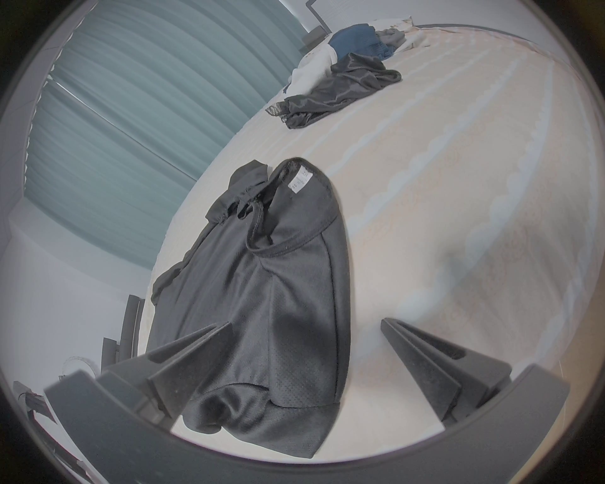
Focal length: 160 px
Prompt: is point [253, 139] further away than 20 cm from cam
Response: yes

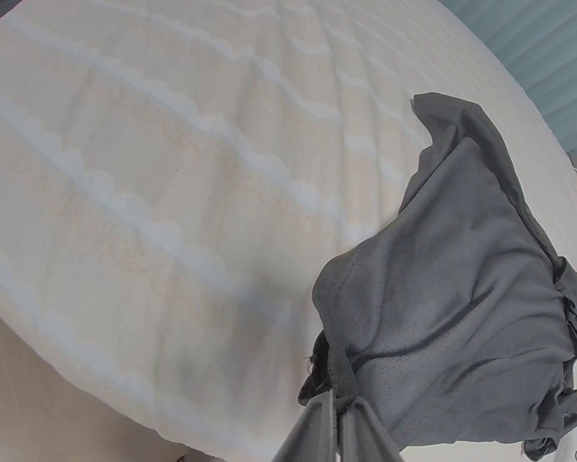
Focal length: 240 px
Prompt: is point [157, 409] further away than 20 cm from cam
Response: no

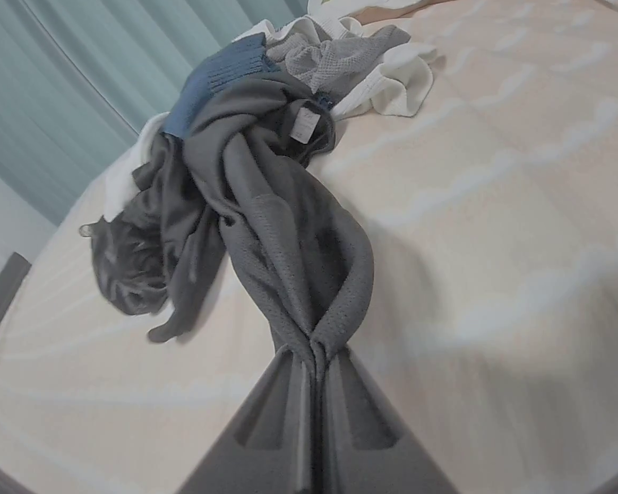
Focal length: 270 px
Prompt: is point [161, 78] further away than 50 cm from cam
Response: yes

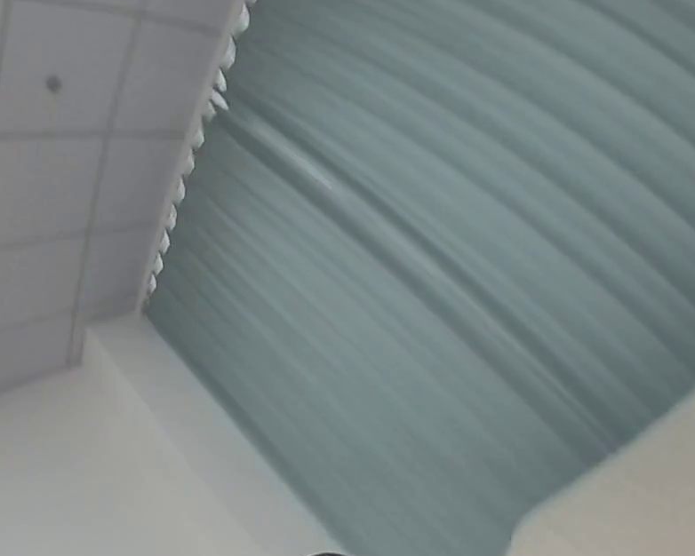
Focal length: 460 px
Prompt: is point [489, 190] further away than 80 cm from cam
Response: yes

